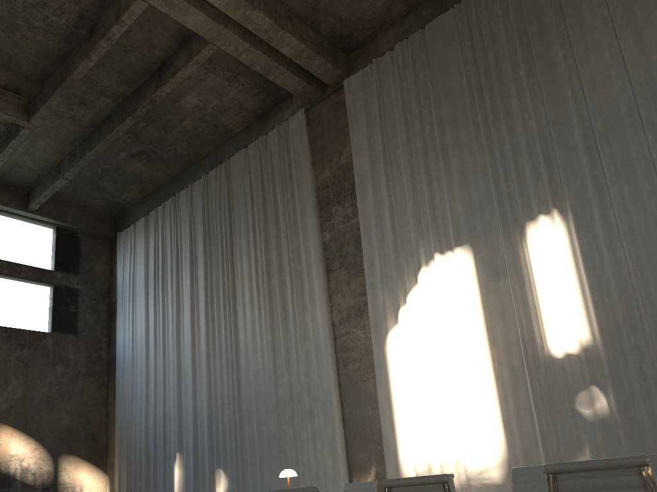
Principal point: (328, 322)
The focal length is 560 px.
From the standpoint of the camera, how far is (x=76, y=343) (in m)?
15.5

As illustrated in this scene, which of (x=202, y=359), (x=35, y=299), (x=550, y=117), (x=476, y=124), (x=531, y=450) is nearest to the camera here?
(x=531, y=450)

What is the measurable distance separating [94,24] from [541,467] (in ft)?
34.4

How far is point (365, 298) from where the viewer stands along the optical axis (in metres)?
10.2

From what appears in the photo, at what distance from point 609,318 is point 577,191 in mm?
1836

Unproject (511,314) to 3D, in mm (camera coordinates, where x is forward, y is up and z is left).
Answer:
(8158, 105, -2650)

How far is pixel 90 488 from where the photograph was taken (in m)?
14.8

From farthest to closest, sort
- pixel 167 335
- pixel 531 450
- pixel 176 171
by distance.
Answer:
pixel 176 171 → pixel 167 335 → pixel 531 450

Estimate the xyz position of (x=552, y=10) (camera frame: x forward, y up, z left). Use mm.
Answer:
(8392, 4644, -3338)

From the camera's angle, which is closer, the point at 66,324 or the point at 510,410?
the point at 510,410

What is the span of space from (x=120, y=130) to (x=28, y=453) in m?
8.13

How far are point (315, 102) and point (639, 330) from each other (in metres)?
7.84

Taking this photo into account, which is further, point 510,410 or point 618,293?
point 510,410

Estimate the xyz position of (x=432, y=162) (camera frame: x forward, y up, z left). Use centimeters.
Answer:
(947, 269, -174)

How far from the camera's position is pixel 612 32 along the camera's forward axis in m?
7.79

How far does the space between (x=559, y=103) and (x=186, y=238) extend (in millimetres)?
9199

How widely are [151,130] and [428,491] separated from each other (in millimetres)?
12527

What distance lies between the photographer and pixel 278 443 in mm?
10788

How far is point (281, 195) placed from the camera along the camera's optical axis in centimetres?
1193

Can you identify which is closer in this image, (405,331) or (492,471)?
(492,471)

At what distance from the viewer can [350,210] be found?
1076 centimetres

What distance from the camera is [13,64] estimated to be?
10.9m

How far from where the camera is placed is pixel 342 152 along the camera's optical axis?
11145 millimetres
